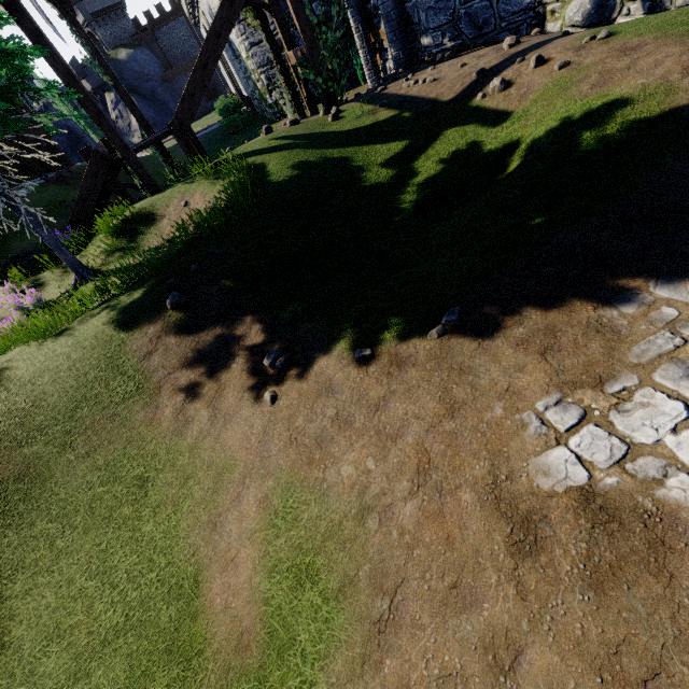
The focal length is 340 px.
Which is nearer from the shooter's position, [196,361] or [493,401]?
[493,401]

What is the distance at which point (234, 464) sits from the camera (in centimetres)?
373

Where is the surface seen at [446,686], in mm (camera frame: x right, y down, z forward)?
(573, 1924, 1939)

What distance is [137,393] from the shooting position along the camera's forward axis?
492cm

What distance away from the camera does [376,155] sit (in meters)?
7.44

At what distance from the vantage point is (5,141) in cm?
1920

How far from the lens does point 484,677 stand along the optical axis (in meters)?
1.88

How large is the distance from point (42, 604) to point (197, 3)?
120 feet

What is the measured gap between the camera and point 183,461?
407cm

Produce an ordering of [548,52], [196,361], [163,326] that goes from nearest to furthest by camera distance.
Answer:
[196,361] < [163,326] < [548,52]

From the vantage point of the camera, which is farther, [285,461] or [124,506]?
[124,506]

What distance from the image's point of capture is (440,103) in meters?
7.32

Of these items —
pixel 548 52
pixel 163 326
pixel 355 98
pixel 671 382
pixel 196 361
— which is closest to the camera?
pixel 671 382

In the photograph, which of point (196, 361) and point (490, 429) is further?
point (196, 361)

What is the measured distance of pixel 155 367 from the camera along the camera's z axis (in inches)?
202

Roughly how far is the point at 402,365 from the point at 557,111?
5.08m

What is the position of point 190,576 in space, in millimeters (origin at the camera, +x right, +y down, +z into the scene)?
(-1403, 2107, 3129)

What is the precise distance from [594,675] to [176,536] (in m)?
3.43

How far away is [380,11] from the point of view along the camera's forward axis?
11039mm

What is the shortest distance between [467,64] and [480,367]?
8.43 metres

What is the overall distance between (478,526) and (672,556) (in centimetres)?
99

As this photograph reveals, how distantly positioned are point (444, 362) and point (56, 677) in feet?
14.5

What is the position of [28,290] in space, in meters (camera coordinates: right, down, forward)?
(-8.14, -1.40, 8.88)
